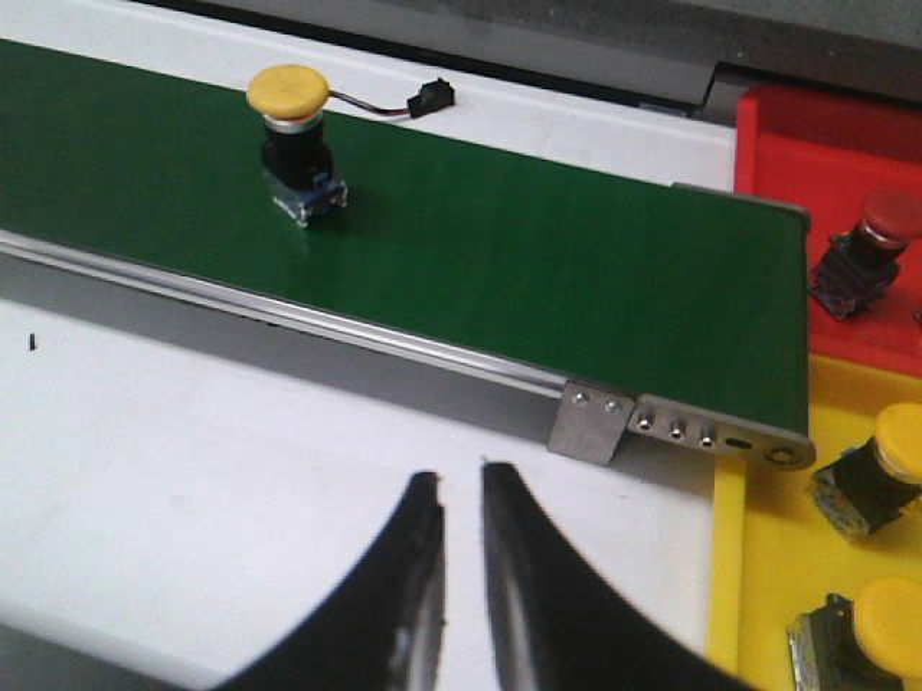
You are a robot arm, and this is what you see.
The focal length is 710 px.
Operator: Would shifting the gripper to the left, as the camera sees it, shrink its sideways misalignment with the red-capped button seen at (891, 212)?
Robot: no
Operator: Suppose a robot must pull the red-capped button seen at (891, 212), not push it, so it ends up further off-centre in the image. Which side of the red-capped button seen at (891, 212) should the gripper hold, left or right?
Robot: right
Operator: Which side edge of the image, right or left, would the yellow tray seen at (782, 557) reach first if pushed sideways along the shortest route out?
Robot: right
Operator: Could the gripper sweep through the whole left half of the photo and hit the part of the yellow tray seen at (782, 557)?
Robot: no
